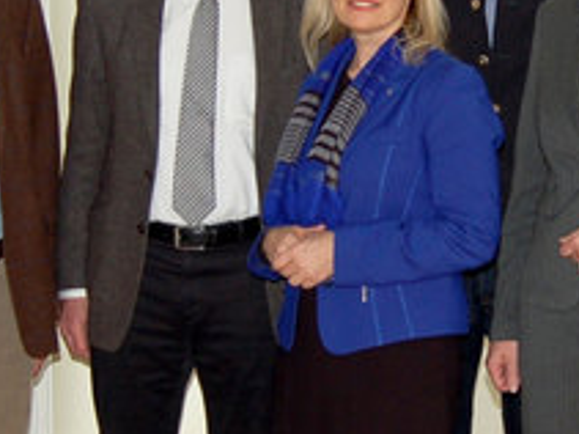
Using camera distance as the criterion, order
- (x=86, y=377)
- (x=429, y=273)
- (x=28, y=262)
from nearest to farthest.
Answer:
1. (x=429, y=273)
2. (x=28, y=262)
3. (x=86, y=377)

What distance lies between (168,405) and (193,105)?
0.62 m

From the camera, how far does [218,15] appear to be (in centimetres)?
288

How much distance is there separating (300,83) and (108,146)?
0.42 metres

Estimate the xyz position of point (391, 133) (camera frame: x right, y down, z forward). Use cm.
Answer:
(18, -14, 237)

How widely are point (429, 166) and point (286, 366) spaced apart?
45cm

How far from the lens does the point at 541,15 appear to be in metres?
2.56

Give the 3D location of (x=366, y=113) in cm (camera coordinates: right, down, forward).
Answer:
(13, -18, 239)

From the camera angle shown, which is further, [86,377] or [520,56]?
[86,377]

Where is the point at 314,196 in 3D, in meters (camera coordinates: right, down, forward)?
(0.04, -0.04, 2.41)

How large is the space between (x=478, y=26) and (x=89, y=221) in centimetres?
96

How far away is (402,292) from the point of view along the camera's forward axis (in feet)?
7.77

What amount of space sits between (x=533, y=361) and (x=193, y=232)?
30.5 inches

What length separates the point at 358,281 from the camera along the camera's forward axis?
2.33m

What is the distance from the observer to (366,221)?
2378mm

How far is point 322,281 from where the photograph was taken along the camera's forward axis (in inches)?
93.5

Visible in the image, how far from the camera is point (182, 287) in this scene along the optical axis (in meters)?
2.82

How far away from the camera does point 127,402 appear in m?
2.87

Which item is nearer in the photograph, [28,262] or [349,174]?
[349,174]

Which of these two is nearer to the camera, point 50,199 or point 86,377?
point 50,199

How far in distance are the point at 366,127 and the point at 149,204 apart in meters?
0.62

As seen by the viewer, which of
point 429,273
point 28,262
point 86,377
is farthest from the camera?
point 86,377

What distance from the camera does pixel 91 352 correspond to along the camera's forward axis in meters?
2.89
